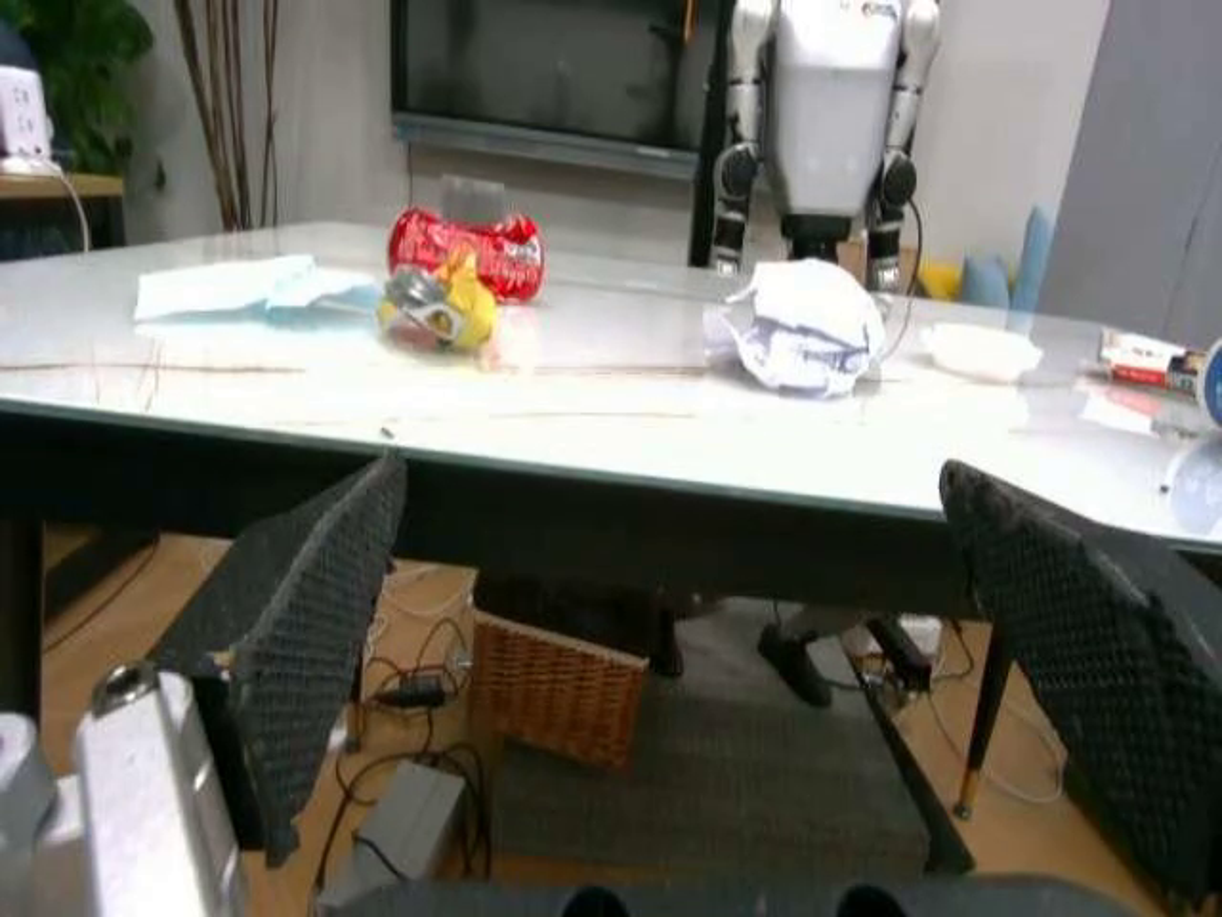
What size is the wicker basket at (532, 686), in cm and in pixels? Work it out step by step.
True span ≈ 28.5 cm
Edges: (473, 669), (634, 716)
Apparent span = √((634 - 473)² + (716 - 669)²) = 168 px
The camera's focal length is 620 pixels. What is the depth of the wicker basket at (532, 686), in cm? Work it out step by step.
Depth = focal length × true span / apparent span = 620 × 28.5 / 168 = 105.2 cm
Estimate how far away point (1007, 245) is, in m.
2.495
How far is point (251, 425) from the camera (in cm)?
26.4
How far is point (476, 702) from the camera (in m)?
1.082
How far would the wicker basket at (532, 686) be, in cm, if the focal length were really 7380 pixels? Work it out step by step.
Depth = focal length × true span / apparent span = 7380 × 28.5 / 168 = 1252.0 cm
